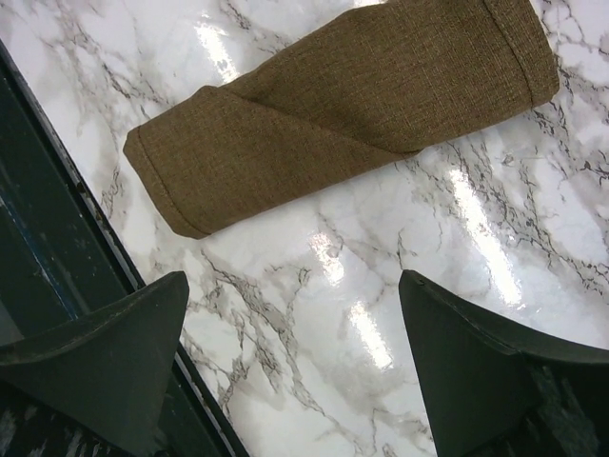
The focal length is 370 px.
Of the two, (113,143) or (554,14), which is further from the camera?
(113,143)

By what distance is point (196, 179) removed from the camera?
0.778 feet

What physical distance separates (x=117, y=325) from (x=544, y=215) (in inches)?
9.29

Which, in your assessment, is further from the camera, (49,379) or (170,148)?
(170,148)

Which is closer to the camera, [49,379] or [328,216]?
[49,379]

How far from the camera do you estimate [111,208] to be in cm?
29.2

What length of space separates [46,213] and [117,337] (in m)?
0.274

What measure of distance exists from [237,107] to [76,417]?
17.7cm

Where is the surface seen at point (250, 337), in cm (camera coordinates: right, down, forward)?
(-4.4, 8.3, 29.0)

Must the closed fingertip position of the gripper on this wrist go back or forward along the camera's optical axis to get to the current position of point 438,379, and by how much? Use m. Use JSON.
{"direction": "back", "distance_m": 0.041}

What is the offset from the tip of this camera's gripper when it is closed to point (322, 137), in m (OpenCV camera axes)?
(0.015, -0.072, 0.064)

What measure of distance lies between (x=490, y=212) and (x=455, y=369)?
0.164 meters

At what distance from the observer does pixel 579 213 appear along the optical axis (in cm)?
22.1

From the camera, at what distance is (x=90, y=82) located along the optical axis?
0.894 ft

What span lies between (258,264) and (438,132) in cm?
15.1

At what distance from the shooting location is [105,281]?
1.018 ft

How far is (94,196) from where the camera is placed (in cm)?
29.5

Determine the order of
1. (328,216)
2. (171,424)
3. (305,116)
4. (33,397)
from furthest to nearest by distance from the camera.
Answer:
(171,424) → (328,216) → (305,116) → (33,397)

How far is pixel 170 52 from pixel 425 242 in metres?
0.215

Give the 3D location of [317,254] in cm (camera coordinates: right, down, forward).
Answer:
(0.7, 1.7, 26.3)

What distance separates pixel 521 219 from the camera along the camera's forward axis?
229 millimetres

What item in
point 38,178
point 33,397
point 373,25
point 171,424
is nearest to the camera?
point 33,397

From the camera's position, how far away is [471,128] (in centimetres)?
19.7

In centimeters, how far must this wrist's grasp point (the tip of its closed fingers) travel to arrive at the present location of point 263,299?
13.8

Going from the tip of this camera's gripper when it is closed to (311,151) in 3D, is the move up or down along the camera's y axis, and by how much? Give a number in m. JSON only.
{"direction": "up", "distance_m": 0.065}

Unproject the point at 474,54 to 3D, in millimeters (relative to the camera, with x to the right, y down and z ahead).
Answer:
(83, -87, 183)

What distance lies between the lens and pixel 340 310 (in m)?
0.269
